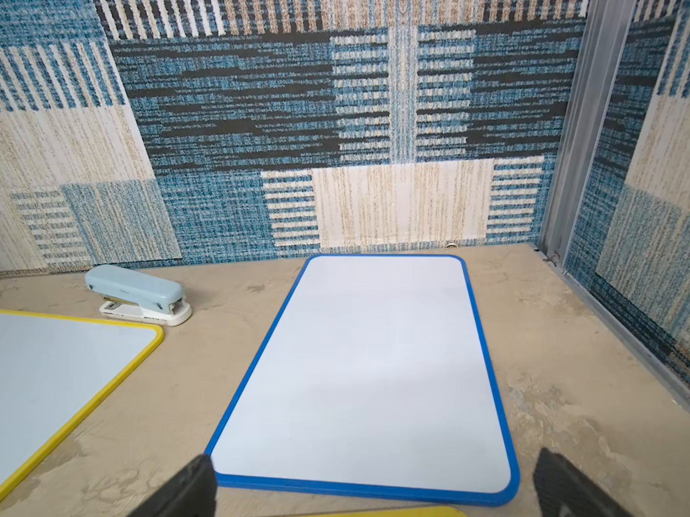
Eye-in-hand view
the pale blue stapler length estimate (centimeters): 10.7
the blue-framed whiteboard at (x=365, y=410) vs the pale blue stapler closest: blue-framed whiteboard
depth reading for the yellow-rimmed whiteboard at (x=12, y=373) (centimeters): 30.4
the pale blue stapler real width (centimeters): 5.1
